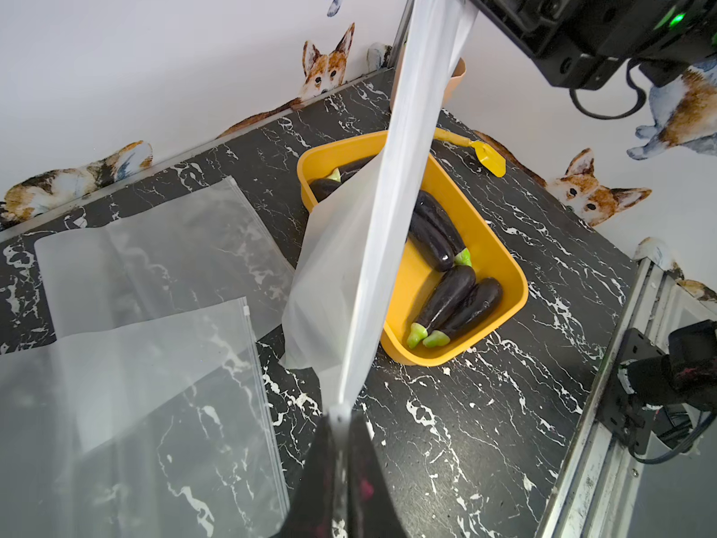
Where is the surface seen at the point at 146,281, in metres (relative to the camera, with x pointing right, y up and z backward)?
(-0.282, -0.015, -0.383)

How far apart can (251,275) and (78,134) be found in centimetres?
27.8

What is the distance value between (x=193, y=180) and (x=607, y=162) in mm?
783

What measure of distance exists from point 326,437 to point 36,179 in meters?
0.517

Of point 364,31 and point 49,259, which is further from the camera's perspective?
point 364,31

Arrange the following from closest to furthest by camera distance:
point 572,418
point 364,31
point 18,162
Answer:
point 18,162 < point 572,418 < point 364,31

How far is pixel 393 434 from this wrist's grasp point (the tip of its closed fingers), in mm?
328

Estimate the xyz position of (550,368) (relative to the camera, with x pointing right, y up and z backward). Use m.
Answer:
(0.296, -0.145, -0.490)

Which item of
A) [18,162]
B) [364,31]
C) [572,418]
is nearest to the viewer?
[18,162]

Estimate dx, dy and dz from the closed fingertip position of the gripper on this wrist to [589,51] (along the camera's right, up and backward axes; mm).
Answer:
(125, 154, -64)

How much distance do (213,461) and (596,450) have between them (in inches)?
20.08

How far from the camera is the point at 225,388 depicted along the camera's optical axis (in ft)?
1.170

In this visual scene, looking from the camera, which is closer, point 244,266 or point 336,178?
point 244,266

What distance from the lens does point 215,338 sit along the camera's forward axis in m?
0.377

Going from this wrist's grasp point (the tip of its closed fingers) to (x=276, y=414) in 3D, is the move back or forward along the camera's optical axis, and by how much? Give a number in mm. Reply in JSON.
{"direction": "forward", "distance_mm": 264}

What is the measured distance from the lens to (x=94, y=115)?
366 millimetres

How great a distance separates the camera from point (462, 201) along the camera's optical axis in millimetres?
510

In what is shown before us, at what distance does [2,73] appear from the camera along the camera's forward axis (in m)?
0.281

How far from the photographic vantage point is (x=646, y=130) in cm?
56.7

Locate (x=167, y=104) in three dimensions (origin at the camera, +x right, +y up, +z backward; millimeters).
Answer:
(-285, 230, -427)

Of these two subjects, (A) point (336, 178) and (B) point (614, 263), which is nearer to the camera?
(A) point (336, 178)

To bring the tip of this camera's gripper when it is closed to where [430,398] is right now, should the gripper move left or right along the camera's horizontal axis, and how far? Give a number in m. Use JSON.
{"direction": "right", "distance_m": 0.101}

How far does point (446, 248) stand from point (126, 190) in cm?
49.8

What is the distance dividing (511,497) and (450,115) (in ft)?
2.328

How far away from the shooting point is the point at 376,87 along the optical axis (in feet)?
2.338

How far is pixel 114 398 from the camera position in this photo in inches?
12.62

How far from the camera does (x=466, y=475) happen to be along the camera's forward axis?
1.276ft
